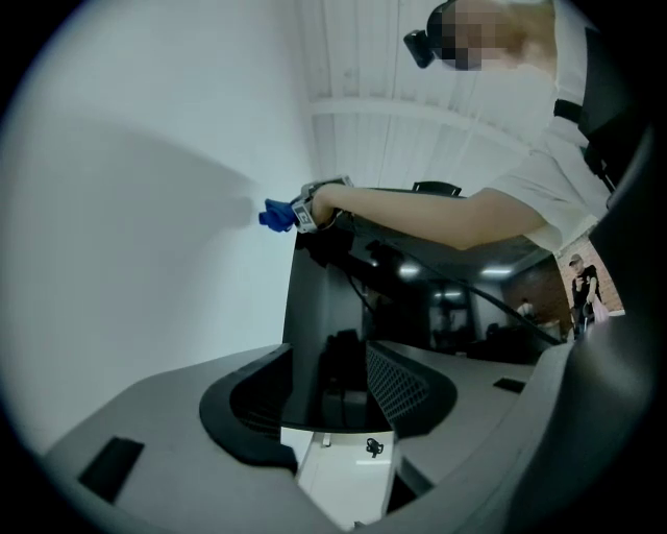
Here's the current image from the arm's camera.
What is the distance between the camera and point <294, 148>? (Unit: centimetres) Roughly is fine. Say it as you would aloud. seventy-five centimetres
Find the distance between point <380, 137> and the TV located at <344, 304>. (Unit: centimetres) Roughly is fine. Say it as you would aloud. one hundred seventy-one centimetres
